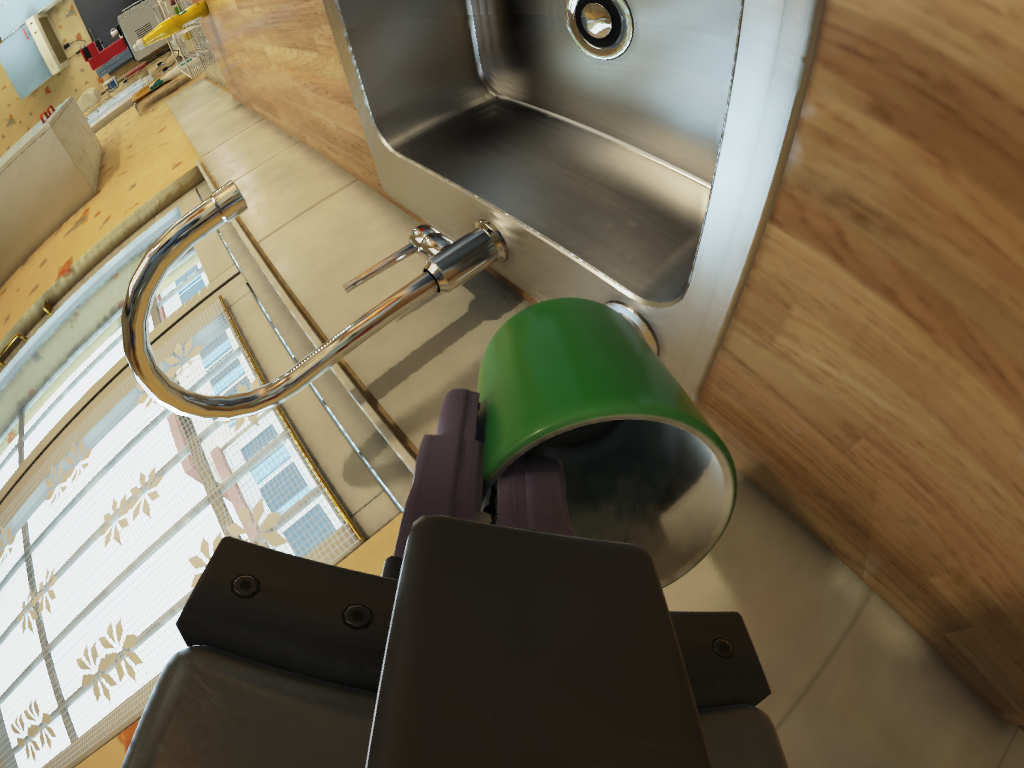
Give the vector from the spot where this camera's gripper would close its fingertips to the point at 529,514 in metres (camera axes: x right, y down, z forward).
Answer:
(0.013, 0.014, -0.054)

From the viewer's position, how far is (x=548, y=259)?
0.431 meters

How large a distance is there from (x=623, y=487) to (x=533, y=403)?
83 mm

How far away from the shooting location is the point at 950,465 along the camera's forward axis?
0.194 m

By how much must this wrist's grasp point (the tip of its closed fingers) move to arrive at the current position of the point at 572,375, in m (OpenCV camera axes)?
(0.025, -0.018, -0.032)

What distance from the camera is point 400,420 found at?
46.2 centimetres

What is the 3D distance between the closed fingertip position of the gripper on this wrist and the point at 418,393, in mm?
332

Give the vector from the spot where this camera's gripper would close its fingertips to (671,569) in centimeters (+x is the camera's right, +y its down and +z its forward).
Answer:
(6.1, 4.5, -1.7)

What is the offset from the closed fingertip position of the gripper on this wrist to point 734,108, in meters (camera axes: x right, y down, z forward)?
(0.120, -0.154, 0.032)

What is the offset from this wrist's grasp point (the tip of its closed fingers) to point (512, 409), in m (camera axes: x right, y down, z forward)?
(0.009, -0.009, -0.031)

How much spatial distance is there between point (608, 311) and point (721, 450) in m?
0.083

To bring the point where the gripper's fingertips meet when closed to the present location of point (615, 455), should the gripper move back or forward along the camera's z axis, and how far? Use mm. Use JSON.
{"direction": "forward", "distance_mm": 44}

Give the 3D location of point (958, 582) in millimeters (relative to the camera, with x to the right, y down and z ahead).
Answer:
(337, 150, 217)

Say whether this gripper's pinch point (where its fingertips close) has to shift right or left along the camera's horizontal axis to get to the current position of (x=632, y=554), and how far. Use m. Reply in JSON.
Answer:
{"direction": "right", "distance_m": 0.024}

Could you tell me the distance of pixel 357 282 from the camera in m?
0.479

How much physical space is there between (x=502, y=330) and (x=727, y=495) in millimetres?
106

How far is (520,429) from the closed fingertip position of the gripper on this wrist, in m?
0.044

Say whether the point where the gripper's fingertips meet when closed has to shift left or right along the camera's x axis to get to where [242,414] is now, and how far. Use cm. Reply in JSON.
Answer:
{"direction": "left", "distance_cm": 23.8}

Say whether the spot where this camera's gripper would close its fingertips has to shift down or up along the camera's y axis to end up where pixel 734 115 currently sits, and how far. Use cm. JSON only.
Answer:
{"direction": "up", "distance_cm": 15.1}

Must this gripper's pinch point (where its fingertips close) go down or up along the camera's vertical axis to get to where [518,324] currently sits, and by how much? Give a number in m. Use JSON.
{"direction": "up", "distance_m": 0.038}
